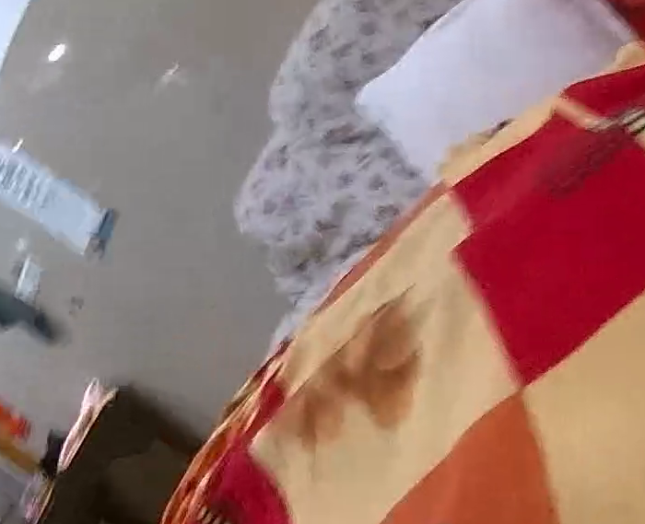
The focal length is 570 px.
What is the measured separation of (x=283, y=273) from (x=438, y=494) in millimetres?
930

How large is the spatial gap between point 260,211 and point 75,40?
32.87 inches

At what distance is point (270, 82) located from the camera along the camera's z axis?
1.331 m

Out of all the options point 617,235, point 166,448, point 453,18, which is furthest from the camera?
point 166,448

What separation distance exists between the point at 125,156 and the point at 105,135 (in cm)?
9.1

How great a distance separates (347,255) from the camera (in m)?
1.099

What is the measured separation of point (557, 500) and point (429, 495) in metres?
0.092

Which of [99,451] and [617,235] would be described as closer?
[617,235]

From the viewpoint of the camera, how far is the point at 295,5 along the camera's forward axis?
1223 mm

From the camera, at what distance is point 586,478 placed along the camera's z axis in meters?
0.206

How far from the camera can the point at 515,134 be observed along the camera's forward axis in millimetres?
511

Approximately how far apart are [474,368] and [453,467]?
0.056 metres

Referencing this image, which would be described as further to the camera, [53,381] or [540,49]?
[53,381]

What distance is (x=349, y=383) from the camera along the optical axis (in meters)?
0.394

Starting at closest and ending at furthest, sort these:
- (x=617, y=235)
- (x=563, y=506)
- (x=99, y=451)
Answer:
(x=563, y=506) < (x=617, y=235) < (x=99, y=451)

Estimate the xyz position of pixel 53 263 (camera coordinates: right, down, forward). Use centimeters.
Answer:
(-90.1, -5.2, 177.5)

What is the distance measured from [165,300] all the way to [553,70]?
132.8 centimetres

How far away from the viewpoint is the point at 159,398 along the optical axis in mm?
1923

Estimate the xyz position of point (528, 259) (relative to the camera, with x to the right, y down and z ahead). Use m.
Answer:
(0.110, -0.004, 0.295)

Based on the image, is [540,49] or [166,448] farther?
[166,448]

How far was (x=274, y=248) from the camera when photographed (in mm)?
1157

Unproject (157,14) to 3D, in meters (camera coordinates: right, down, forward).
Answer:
(-0.438, -0.656, 1.327)

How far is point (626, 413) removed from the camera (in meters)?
0.205
